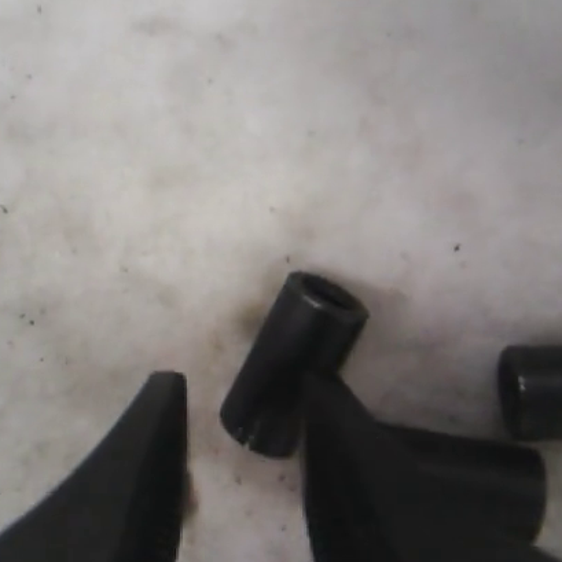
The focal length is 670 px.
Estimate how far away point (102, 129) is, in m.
0.139
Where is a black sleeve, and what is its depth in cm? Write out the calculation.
Position in the image: (294, 363)
Opposite edges: (247, 446), (336, 283)
Size in the image = √((336 - 247)² + (446 - 283)²) = 186 px
Real size ≈ 3.7 cm
Distance from the camera = focal length × real size / size in the image = 670 × 3.7 / 186 = 13.3 cm
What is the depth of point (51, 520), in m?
0.072
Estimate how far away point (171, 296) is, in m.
0.144
